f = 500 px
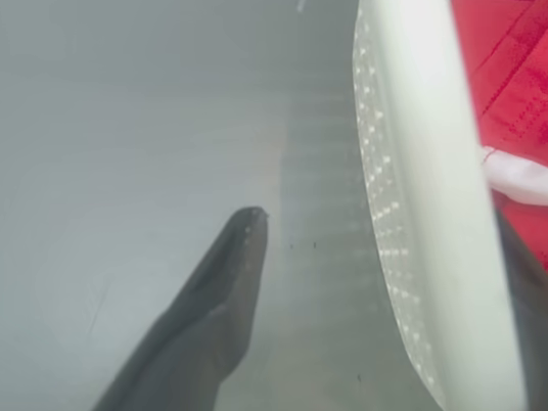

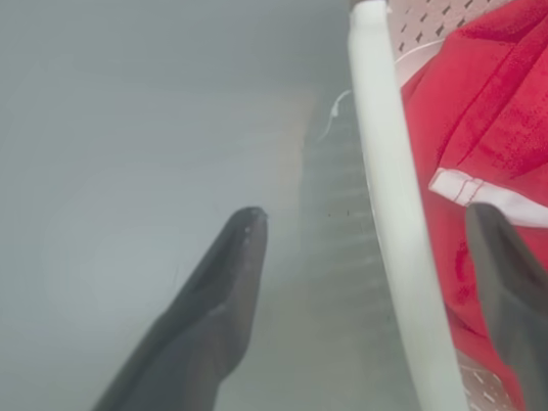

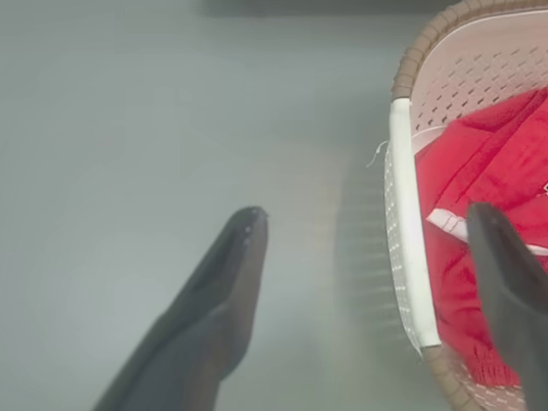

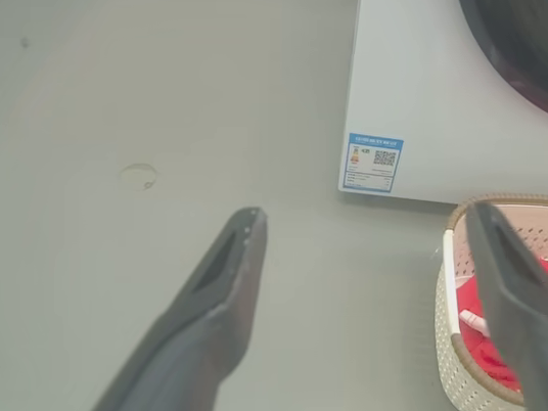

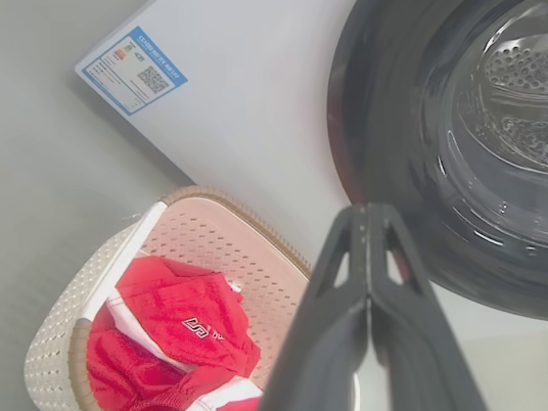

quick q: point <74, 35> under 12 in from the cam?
No.
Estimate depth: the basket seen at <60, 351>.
16.3 in.
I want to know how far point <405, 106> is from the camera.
16.5 in.
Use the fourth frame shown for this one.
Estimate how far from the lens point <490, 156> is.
23.1 in.
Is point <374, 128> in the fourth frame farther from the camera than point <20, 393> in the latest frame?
Yes.
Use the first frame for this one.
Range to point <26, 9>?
9.3 in.
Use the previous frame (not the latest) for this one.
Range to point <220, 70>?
35.6 in.
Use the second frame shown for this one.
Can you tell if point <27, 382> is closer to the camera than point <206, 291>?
No.
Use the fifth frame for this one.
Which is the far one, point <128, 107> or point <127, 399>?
Point <128, 107>.
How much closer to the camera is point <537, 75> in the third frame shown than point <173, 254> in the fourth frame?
14.0 in.
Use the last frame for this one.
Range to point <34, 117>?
22.2 in.
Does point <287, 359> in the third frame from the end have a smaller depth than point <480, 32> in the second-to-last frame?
Yes.
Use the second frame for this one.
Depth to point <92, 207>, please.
10.4 in.
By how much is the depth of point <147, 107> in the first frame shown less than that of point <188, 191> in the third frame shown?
5.8 in.
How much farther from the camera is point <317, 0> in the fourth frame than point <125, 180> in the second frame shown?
30.9 in.
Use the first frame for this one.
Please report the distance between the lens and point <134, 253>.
8.8 in.
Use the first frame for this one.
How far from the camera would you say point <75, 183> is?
9.0 in.
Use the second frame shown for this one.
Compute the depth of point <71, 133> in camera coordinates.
10.4 in.
